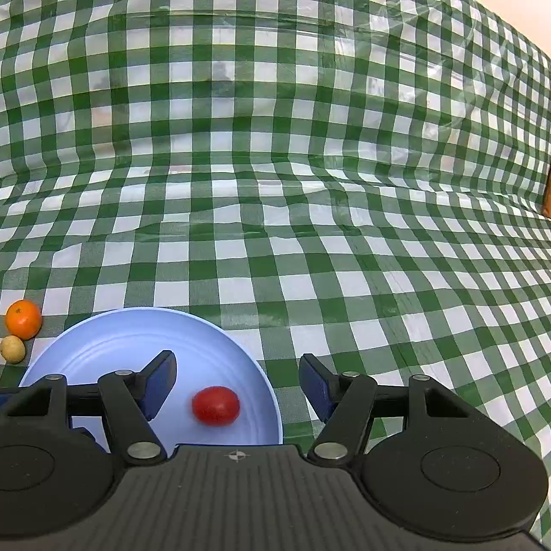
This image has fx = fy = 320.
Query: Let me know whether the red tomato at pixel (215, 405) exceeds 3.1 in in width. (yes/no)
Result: No
